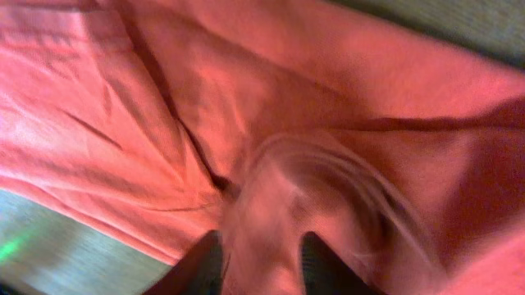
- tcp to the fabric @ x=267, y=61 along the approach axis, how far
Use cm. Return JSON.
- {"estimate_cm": 5.3}
